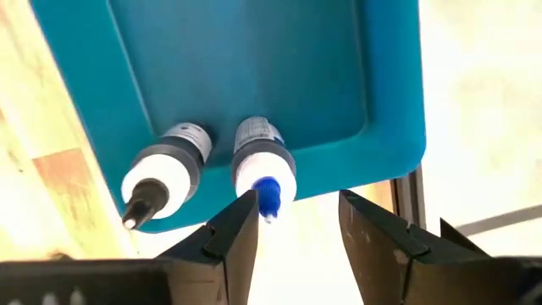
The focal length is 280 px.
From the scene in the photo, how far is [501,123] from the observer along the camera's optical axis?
44.51 inches

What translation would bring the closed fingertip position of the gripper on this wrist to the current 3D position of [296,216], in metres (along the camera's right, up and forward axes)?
(0.009, -0.037, 0.132)

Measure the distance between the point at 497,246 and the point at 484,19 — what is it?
100.3 centimetres

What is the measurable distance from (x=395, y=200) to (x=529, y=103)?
1309 millimetres

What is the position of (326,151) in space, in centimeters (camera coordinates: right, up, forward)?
(4.2, 0.2, 21.9)

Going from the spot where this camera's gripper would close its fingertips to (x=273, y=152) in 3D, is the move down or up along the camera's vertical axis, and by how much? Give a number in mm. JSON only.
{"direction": "up", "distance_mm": 19}

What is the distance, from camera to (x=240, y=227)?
7.3 centimetres

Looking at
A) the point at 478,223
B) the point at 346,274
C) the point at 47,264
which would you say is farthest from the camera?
the point at 478,223

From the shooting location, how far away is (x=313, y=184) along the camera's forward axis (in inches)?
6.67

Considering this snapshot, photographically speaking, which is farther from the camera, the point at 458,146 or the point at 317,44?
the point at 458,146

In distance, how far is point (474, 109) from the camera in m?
1.109

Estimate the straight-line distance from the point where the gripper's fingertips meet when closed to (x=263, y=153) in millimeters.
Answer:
33

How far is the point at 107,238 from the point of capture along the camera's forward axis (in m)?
0.230

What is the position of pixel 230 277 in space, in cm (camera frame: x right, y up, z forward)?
(-1.0, -2.9, 6.5)

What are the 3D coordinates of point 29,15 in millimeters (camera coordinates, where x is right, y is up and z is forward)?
(-162, 91, 179)

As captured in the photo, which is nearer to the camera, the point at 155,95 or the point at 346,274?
the point at 155,95

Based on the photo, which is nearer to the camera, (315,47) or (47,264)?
(47,264)

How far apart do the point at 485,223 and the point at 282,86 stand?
1.462 meters

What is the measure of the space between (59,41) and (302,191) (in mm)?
147

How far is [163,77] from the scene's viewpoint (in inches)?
7.72

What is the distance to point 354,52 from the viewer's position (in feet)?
0.665

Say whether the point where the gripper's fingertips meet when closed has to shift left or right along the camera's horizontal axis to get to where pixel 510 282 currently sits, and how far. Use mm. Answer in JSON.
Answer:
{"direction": "right", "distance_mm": 21}

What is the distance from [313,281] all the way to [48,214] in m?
0.237

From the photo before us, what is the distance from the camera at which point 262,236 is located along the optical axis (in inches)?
9.61

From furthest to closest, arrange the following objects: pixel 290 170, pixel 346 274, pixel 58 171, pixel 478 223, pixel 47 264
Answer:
pixel 478 223
pixel 346 274
pixel 58 171
pixel 290 170
pixel 47 264

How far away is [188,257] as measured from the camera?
0.189 feet

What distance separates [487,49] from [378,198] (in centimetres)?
116.9
